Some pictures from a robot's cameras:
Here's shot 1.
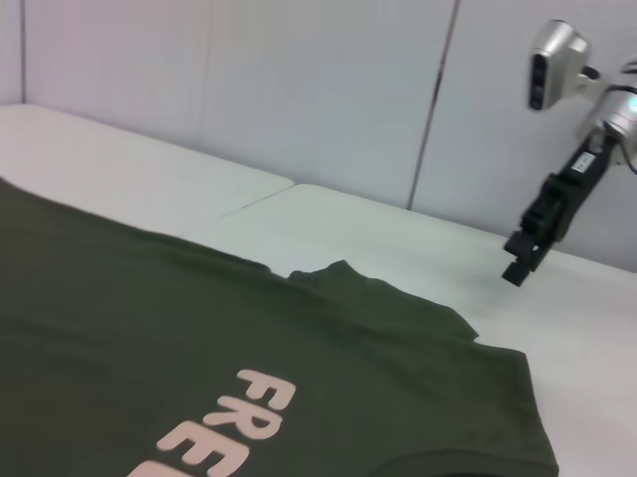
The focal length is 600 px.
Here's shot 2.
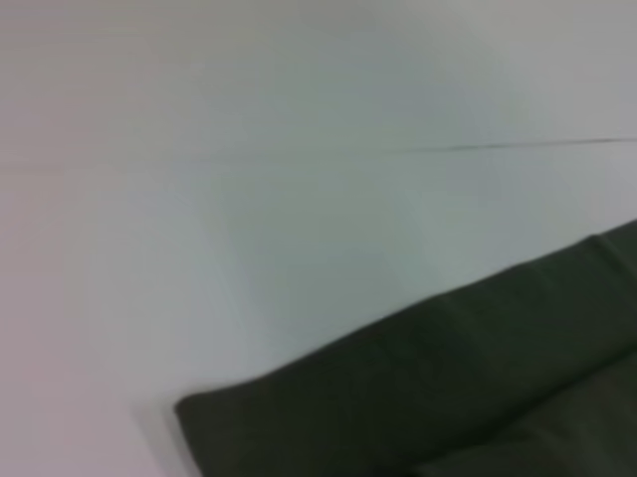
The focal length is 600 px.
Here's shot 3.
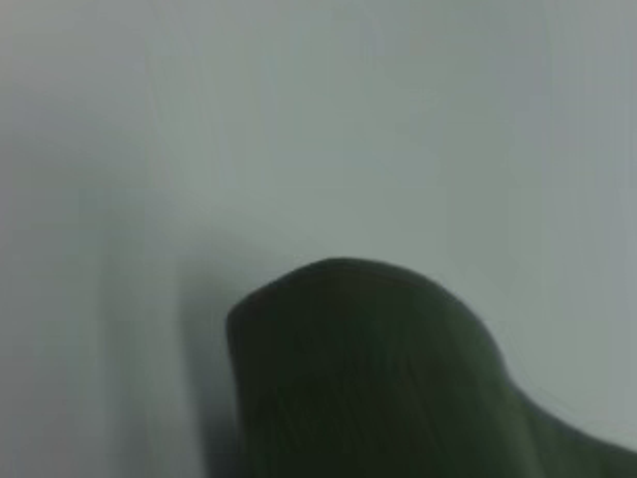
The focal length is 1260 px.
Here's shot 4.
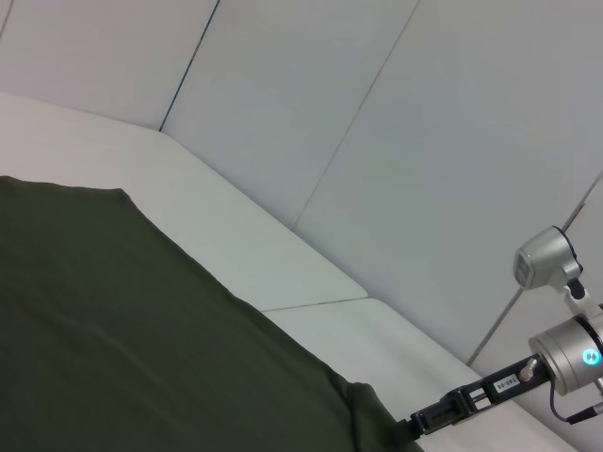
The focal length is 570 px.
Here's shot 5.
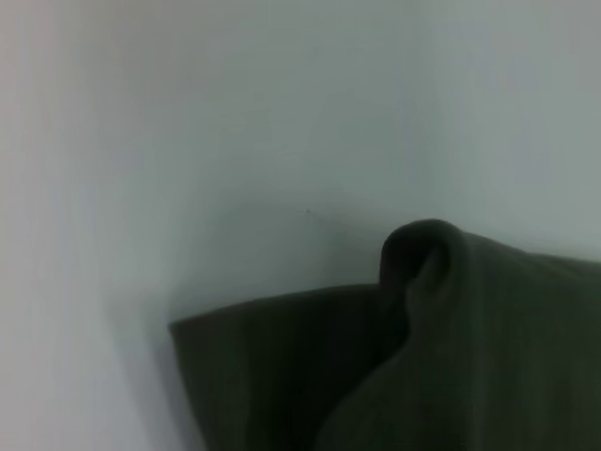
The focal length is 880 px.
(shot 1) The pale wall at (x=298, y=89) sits ninety-four centimetres from the camera.
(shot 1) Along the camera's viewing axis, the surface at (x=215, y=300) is fifty-six centimetres out.
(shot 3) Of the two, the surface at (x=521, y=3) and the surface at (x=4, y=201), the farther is the surface at (x=521, y=3).
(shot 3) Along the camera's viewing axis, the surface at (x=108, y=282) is twenty-two centimetres out.
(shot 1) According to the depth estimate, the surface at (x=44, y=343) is forty-six centimetres from the camera.
